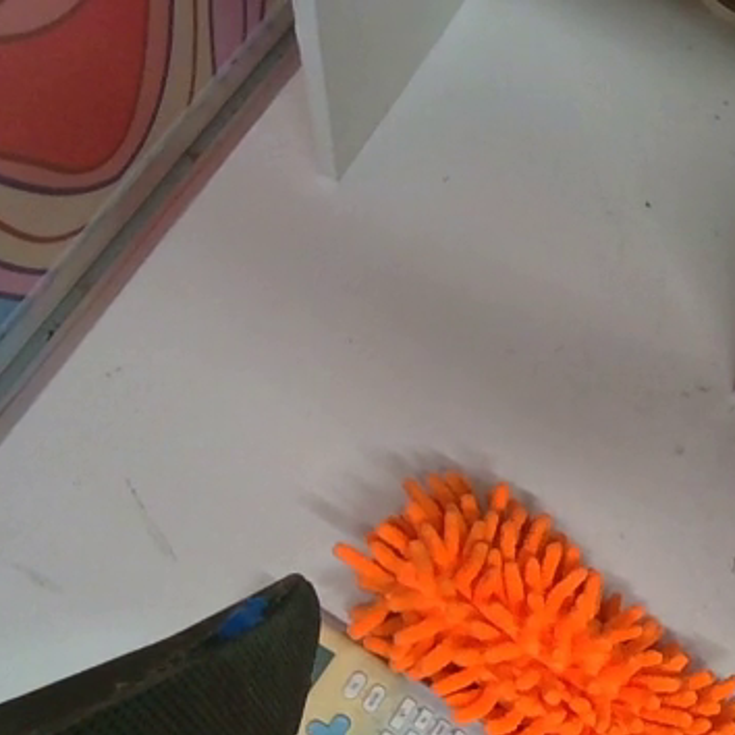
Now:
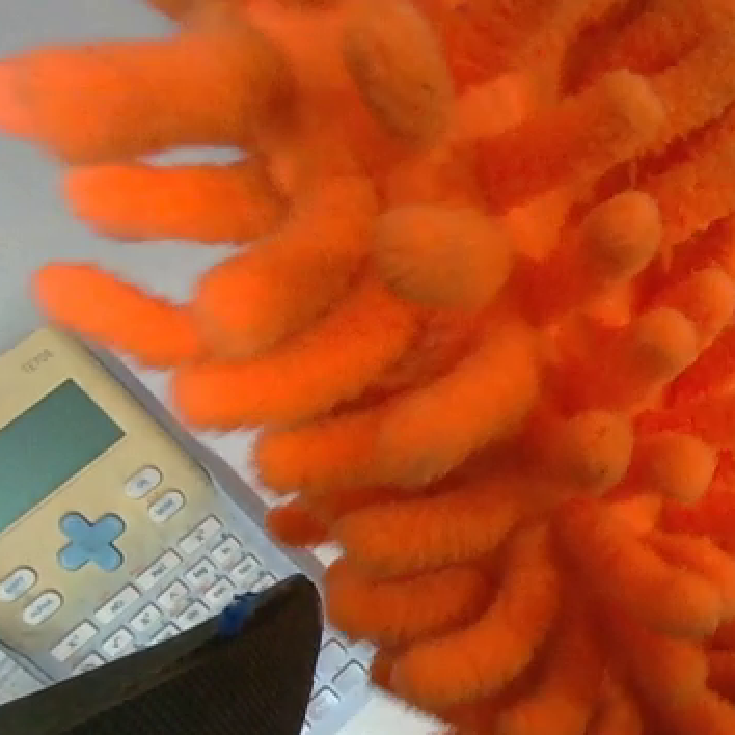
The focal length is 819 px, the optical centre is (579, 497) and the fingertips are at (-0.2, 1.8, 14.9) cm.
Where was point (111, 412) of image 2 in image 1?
[325, 641]
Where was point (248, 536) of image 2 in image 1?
[437, 705]
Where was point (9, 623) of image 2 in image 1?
out of view
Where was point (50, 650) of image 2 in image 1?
out of view
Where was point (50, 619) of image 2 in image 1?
out of view
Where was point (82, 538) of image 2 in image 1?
out of view
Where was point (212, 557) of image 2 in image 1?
[415, 727]
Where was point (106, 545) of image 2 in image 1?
out of view
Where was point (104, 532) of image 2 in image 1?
[338, 729]
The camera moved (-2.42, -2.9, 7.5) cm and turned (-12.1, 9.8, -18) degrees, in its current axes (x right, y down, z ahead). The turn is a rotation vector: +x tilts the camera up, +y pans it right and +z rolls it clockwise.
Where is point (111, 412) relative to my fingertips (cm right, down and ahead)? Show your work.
Match in image 1: (325, 641)
Lens distortion: small
With the camera's turn undone = (325, 641) rotated by (12.1, -9.8, 18) degrees = (157, 359)
Disparity in y = 359 - 412 = -53 px
Pixels from centre = 359 - 497 = -138 px
Depth = (focal length * move down - pixels from centre * move ahead) / disparity = (819 * (-2.9) - (-138) * 7.5) / (-53) = (-2375.1 - (-1035)) / (-53) = -1340.1 / (-53) = 25.3 cm
Right of the camera ≈ -14.7 cm
Down from the camera ≈ -2.7 cm
Offset = (right, down, depth) - fingertips = (-14.7, -2.7, 25.3) - (-0.2, 1.8, 14.9) = (-14.5, -4.5, 10.4) cm
Would the fingertips close on that exact spot? no
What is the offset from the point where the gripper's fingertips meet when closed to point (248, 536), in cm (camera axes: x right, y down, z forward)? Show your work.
Match in image 1: (437, 705)
Lens distortion: small
With the camera's turn undone = (437, 705) rotated by (12.1, -9.8, 18) degrees = (261, 459)
Disparity in y = 459 - 536 = -77 px
Pixels from centre = 459 - 497 = -38 px
Depth = (focal length * move down - pixels from centre * move ahead) / disparity = (819 * (-2.9) - (-38) * 7.5) / (-77) = (-2375.1 - (-285)) / (-77) = -2090.1 / (-77) = 27.1 cm
Right of the camera = (x - centre x) * depth / focal length = (248 - 579) * 27.1 / 819 = -11.0 cm
Down from the camera = (y - centre y) * depth / focal length = (536 - 497) * 27.1 / 819 = 1.3 cm
Offset = (right, down, depth) - fingertips = (-11.0, 1.3, 27.1) - (-0.2, 1.8, 14.9) = (-10.8, -0.5, 12.2) cm
Would the fingertips close on that exact spot? no
